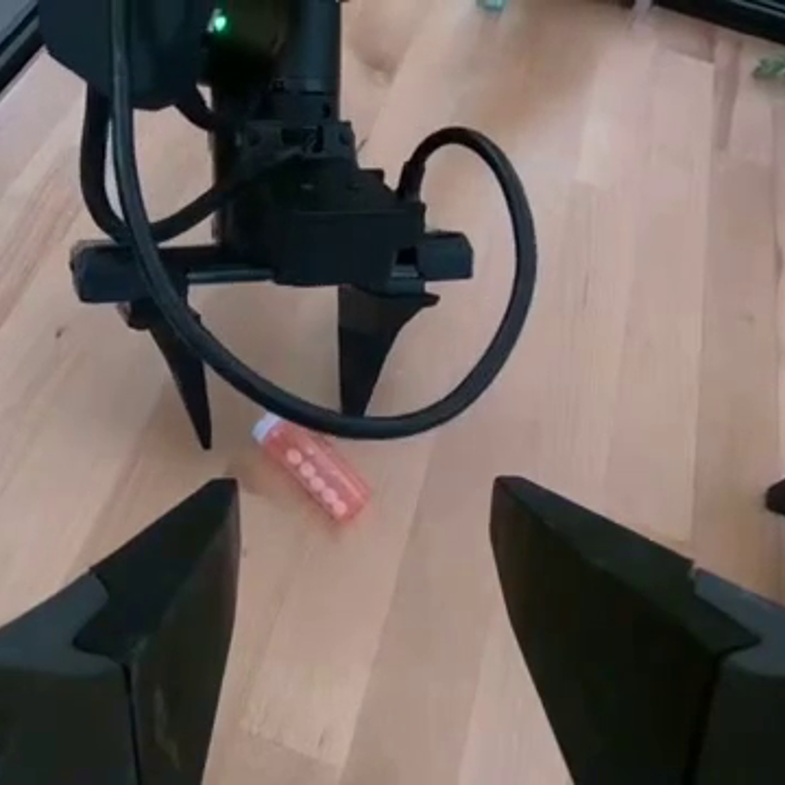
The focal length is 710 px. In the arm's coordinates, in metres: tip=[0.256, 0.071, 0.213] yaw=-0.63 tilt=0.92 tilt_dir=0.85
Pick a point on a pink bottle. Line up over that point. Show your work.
Pink bottle: pixel (304, 454)
Spot straight below the gripper: (260, 705)
Gap right in the image: about 0.018 m
Gap up in the image: about 0.117 m
Image right, in the arm's axes = (cos(yaw), sin(yaw)) = (cos(-0.63), sin(-0.63)) = (0.808, -0.589)
Image up, in the arm's axes = (-sin(yaw), cos(yaw)) = (0.589, 0.808)
Move = gap right * image right + gap up * image up = 0.018 * (0.808, -0.589) + 0.117 * (0.589, 0.808) = (0.083, 0.084) m
Target = tip + move = (0.256, 0.071) + (0.083, 0.084) = (0.339, 0.155) m
Distance to move = sqrt(0.083^2 + 0.084^2) = 0.118 m
Already lined up (within 0.02 m)? 0.118 >= 0.02, so no
